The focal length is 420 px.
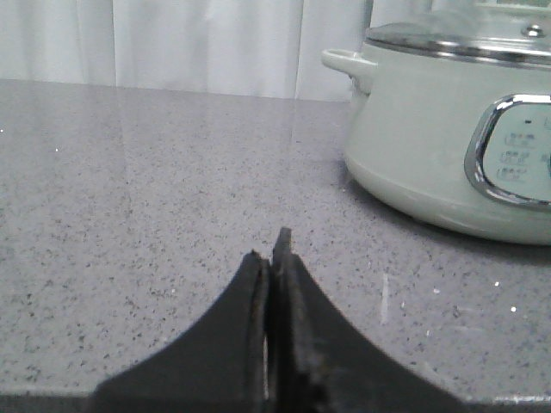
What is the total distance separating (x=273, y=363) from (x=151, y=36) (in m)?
0.714

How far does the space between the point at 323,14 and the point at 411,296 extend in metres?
0.575

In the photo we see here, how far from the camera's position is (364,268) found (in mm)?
279

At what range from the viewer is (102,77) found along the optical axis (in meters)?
0.741

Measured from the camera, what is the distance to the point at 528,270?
0.951 feet

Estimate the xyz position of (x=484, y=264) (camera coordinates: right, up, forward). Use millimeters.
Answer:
(143, -53, 293)

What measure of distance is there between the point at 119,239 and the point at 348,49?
57.2 centimetres

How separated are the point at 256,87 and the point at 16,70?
411 millimetres

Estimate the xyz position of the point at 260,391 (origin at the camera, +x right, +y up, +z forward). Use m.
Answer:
(-0.003, -0.035, 0.072)

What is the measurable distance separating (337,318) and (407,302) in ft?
0.598

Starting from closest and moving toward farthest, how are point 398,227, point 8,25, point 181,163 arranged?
point 398,227 → point 181,163 → point 8,25

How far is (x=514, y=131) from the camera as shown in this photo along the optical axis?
262 mm

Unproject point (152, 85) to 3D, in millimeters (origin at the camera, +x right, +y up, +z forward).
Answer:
(-219, 181, 752)

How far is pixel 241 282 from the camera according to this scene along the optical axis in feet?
0.336

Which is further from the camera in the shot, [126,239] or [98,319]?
[126,239]

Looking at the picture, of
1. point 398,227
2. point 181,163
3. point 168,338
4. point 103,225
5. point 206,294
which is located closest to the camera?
point 168,338

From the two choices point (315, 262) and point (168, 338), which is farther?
point (315, 262)

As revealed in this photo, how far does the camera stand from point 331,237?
31.5 centimetres

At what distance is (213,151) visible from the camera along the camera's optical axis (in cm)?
47.5

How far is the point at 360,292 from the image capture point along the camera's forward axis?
25.5 centimetres

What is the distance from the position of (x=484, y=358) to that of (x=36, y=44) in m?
0.782

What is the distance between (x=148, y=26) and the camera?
2.322 feet

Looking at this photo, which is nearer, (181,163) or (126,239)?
(126,239)
